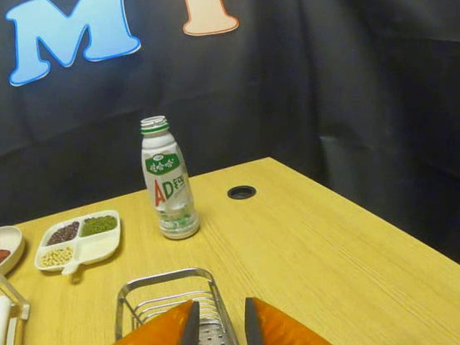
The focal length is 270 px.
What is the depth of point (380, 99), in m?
0.588
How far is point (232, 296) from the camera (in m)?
0.278
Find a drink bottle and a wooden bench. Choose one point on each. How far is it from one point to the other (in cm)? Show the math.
Drink bottle: pixel (169, 182), depth ≈ 34.9 cm
Wooden bench: pixel (352, 277), depth ≈ 26.5 cm
Offset in the image plane ≈ 24.6 cm
Depth offset = 34.9 - 26.5 = 8.4 cm
Total distance = √(offset in the image plane² + depth offset²) = √(24.6² + 8.4²) = 26.0 cm
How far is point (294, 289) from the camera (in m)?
0.270
